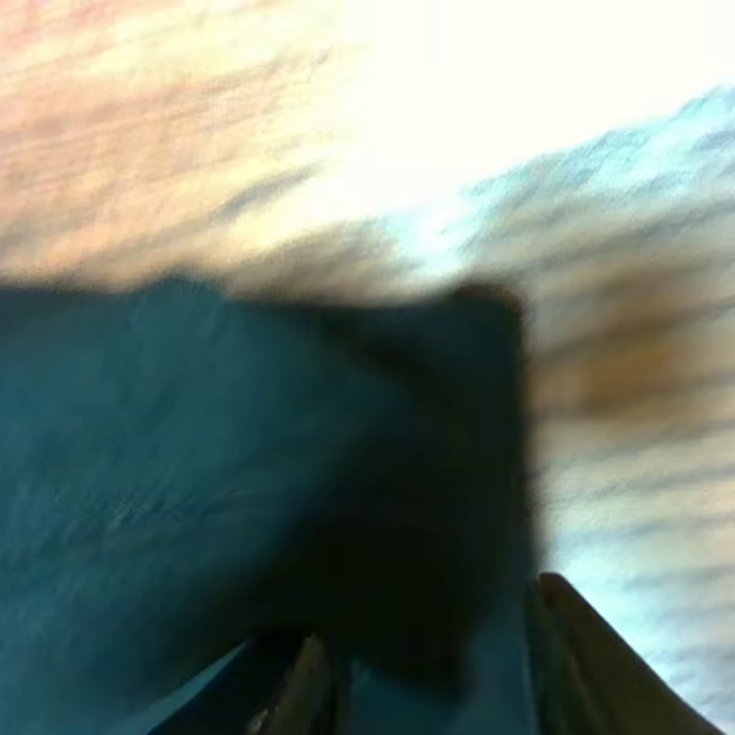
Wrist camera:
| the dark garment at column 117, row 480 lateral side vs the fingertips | Left |
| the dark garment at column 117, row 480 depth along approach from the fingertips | 5.2 centimetres |
